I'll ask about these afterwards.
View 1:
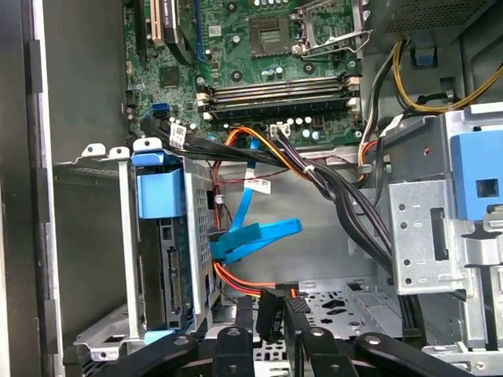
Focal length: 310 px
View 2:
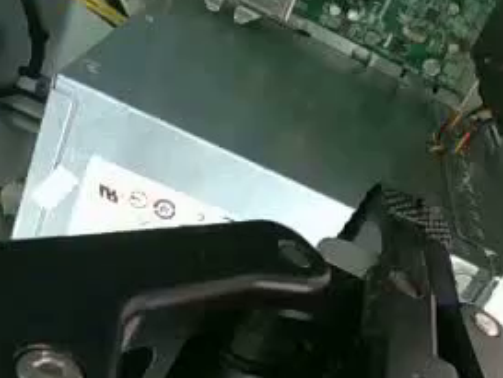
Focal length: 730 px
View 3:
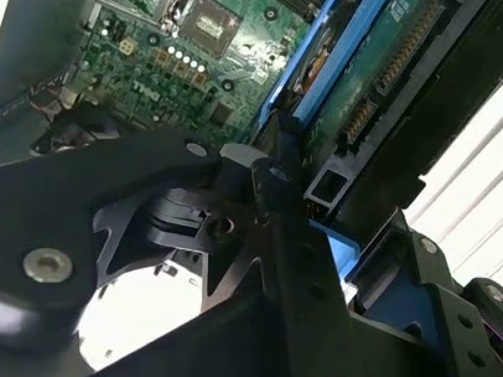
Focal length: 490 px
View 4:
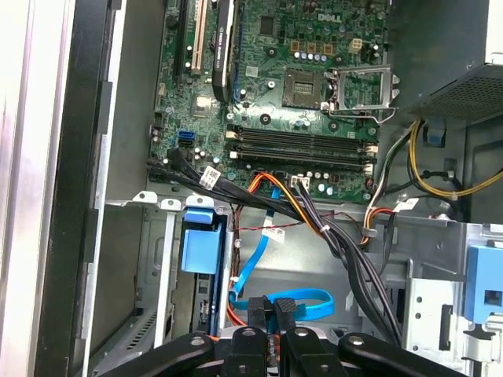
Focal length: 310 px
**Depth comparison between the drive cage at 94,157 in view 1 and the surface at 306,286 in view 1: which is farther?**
The surface at 306,286 in view 1, by depth.

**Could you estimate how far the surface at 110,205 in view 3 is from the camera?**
The surface at 110,205 in view 3 sits about 88 millimetres away.

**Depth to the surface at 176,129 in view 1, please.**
254 millimetres.

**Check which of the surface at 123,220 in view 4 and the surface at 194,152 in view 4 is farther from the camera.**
The surface at 194,152 in view 4 sits farther back.

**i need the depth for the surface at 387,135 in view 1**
Roughly 245 millimetres from the viewpoint.

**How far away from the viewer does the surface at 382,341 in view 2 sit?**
That's 97 millimetres.

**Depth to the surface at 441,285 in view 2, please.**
About 130 millimetres.

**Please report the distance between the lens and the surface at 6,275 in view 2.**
That's 85 millimetres.

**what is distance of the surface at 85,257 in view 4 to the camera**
The depth is 181 millimetres.

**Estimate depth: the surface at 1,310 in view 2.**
79 millimetres, roughly.

